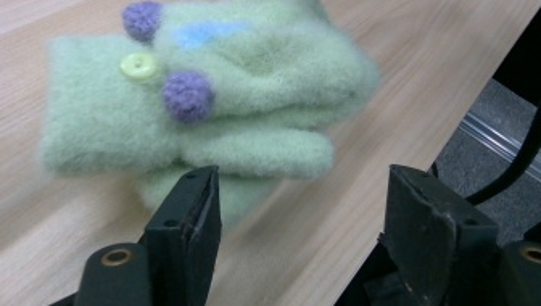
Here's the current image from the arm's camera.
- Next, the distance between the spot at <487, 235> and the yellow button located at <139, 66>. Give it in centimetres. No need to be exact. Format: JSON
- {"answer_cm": 10}
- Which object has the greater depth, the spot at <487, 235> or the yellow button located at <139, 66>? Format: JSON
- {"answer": "yellow button located at <139, 66>"}
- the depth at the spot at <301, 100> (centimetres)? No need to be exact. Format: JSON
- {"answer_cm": 11}
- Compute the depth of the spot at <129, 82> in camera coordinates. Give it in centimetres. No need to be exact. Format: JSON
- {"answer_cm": 11}
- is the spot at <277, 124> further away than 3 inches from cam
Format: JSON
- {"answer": true}
